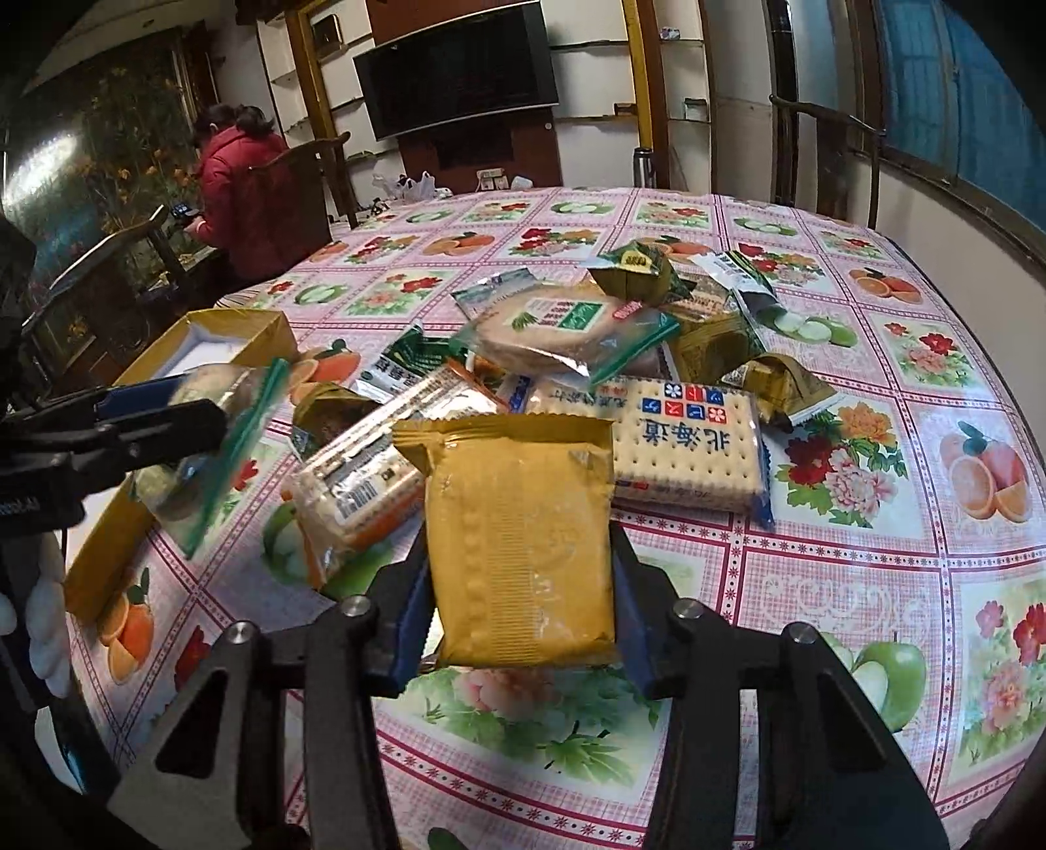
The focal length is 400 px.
Which way should a virtual pan shift the view, right or left, so that the box at column 223, row 327 drifts toward the edge?
A. left
B. right
=> B
Say the box at column 223, row 327 is blown leftward. Does it drift toward the middle or the edge of the image?
A. the edge
B. the middle
=> A
